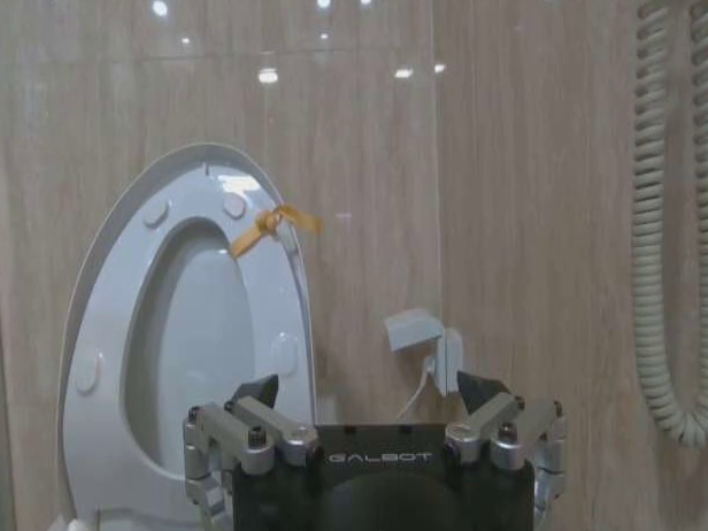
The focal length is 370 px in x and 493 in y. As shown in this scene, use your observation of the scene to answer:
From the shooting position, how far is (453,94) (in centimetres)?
78.9

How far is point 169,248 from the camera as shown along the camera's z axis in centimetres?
62.6

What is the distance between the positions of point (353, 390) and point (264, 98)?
0.577 m

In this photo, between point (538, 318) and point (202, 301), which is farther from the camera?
point (202, 301)

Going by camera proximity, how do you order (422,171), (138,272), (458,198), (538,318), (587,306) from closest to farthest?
(587,306) → (538,318) → (138,272) → (458,198) → (422,171)

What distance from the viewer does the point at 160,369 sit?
2.015 feet

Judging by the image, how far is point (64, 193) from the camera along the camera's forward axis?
87.7 cm

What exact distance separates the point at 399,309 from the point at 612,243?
600 mm

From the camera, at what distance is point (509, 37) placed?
53.7cm

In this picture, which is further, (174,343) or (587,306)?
(174,343)

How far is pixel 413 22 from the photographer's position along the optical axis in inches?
35.82

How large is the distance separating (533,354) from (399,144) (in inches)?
21.51

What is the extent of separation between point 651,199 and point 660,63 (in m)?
0.080

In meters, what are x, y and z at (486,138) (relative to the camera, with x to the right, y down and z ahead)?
(0.224, -0.161, 0.624)

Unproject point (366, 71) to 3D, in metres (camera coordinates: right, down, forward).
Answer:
(0.030, -0.355, 0.910)

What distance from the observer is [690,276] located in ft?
0.881

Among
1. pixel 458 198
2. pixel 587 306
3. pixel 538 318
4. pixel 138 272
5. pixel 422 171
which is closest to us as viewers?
pixel 587 306

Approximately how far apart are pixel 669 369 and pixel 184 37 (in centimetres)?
100.3

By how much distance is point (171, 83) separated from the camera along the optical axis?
0.888 m

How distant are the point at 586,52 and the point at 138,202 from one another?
0.672m

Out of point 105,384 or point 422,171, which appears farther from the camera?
point 422,171

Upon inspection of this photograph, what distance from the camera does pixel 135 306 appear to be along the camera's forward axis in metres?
0.586

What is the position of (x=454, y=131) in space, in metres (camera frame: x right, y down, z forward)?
(0.214, -0.214, 0.789)
